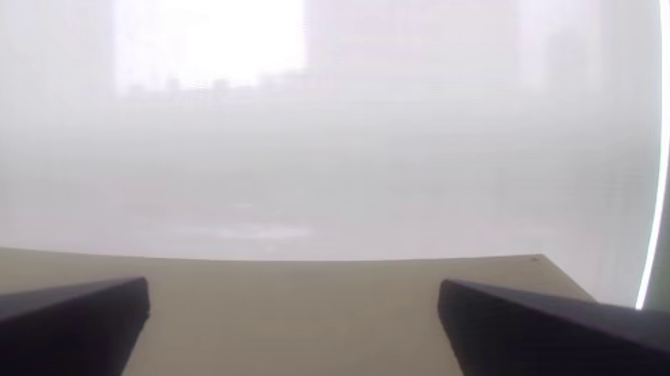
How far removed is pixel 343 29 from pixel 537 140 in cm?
33.2

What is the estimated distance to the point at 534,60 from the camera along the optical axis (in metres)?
0.63

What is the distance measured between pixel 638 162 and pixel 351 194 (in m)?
0.49

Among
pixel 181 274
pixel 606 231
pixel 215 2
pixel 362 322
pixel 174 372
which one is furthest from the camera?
pixel 606 231

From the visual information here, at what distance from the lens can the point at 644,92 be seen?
2.105 ft

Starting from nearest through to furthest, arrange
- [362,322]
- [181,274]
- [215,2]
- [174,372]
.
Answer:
[174,372] → [362,322] → [181,274] → [215,2]

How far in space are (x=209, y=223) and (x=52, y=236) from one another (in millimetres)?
295

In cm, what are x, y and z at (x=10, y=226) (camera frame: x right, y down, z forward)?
(-57.6, 7.3, 68.7)

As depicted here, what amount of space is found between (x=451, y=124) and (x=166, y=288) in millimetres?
440

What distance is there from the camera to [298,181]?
67.0 cm

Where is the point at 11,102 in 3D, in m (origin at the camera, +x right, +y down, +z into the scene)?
(-0.541, -0.142, 0.639)

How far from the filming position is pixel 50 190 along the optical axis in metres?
0.67

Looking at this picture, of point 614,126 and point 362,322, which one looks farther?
point 614,126

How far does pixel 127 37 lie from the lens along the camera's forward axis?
0.62m

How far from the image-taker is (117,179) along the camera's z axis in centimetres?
66.9

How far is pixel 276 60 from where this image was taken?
632mm

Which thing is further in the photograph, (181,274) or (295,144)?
(295,144)

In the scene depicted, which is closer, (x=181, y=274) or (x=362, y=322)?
(x=362, y=322)

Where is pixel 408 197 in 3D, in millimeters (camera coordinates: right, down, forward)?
(107, 14, 676)

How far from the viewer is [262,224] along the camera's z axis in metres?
0.68

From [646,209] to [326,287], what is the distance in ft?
1.94

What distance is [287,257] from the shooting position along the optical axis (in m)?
0.69

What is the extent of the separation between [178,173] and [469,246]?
45.3 centimetres
